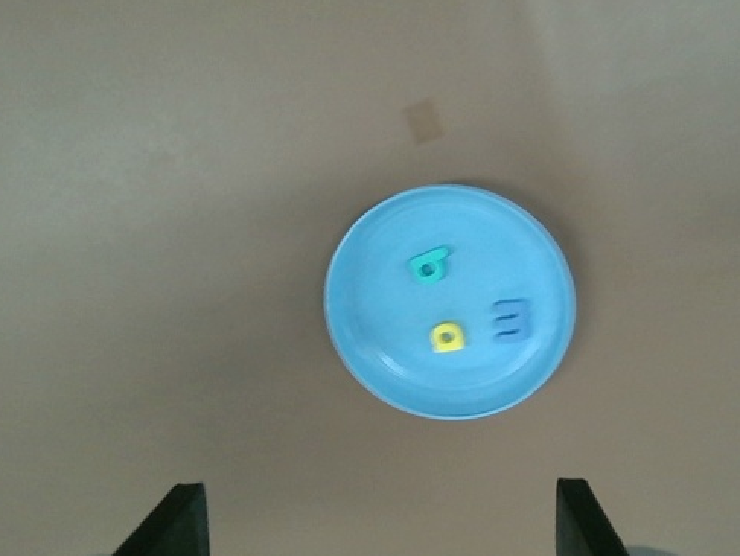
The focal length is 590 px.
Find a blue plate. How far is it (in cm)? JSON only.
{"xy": [452, 299], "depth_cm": 48.9}
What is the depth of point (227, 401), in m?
0.549
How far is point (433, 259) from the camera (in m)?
0.477
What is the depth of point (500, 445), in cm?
52.6
